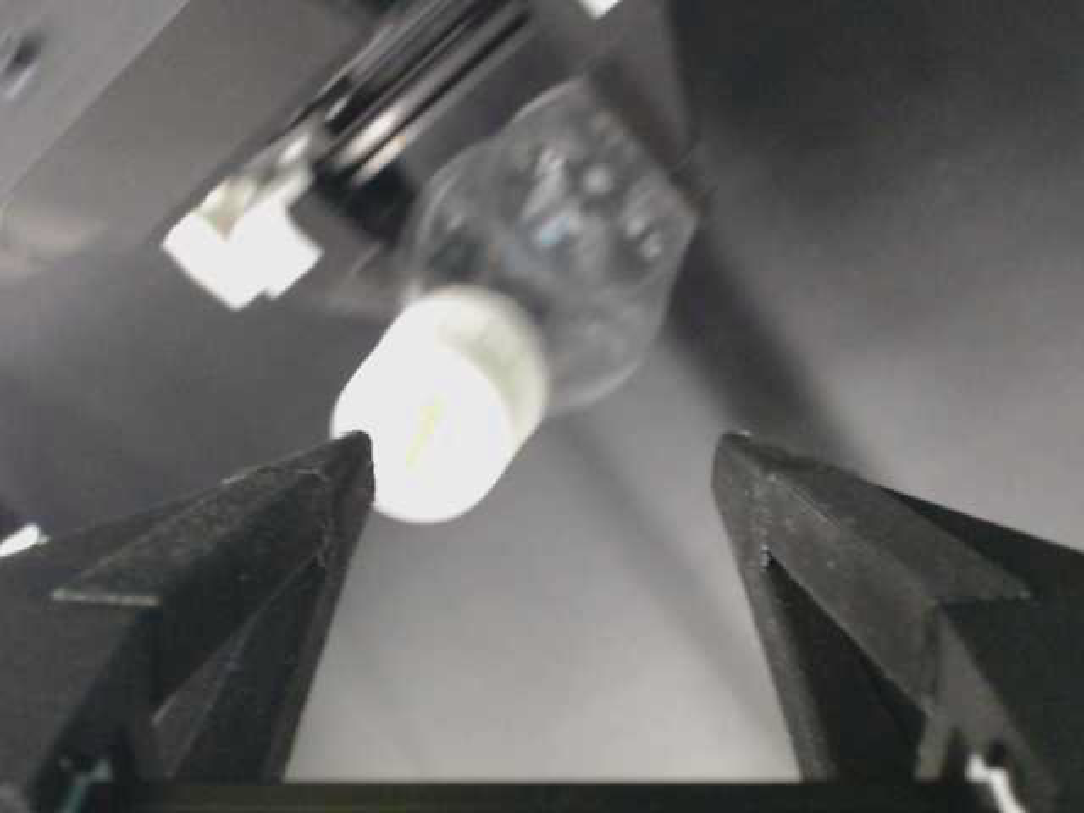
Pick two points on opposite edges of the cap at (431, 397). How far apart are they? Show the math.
Real size: about 3.3 cm
Endpoints: (372, 352), (513, 458)
Apparent size = sqrt((513 - 372)^2 + (458 - 352)^2) = 176 px
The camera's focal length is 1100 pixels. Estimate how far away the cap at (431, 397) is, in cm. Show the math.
Depth = focal length * real size / apparent size = 1100 * 3.3 / 176 = 20.6 cm
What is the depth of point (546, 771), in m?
0.494
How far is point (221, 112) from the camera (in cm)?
17.7
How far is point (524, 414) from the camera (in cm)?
19.9
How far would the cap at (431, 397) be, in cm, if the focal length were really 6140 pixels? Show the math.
Depth = focal length * real size / apparent size = 6140 * 3.3 / 176 = 115.1 cm
